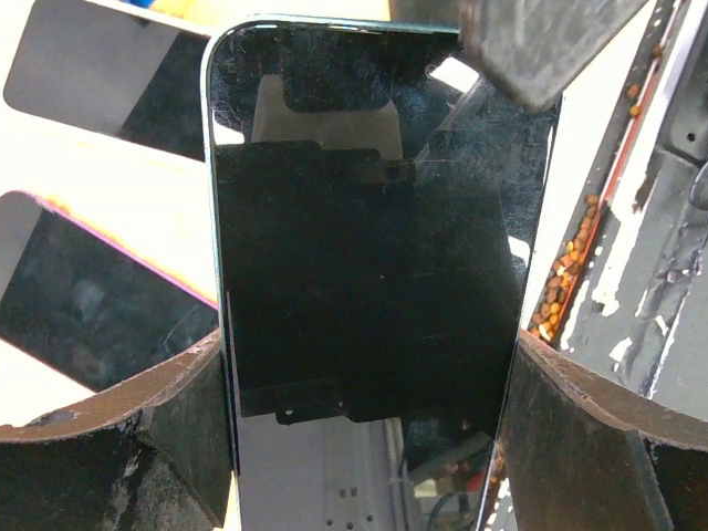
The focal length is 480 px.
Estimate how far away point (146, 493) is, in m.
0.073
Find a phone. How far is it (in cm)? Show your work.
Position in the image: (42, 281)
Endpoints: (43, 361), (114, 243)
Size in pixels = √((114 - 43)² + (361 - 243)²) = 138 px
Real size ≈ 7.0 cm
Distance = focal length · real size / size in pixels = 480 · 7.0 / 138 = 24.3 cm
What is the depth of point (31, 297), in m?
0.244
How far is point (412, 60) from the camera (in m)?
0.088
